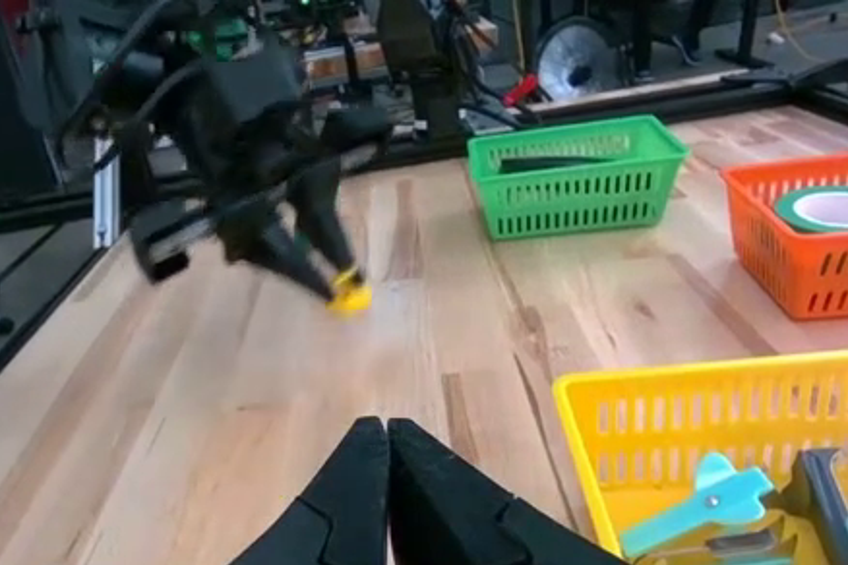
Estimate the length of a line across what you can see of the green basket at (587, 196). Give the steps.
Actual size ~ 13.7 cm
Edge pixels: (479, 190), (678, 166)
Apparent size = sqrt((678 - 479)**2 + (190 - 166)**2) = 200 px
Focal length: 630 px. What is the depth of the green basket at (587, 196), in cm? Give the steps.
Distance = focal length * actual size / apparent size = 630 * 13.7 / 200 = 43.2 cm
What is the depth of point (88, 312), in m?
0.526
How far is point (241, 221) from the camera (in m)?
0.367
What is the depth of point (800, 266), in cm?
32.2
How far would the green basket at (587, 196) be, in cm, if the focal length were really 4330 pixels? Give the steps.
Distance = focal length * actual size / apparent size = 4330 * 13.7 / 200 = 296.6 cm
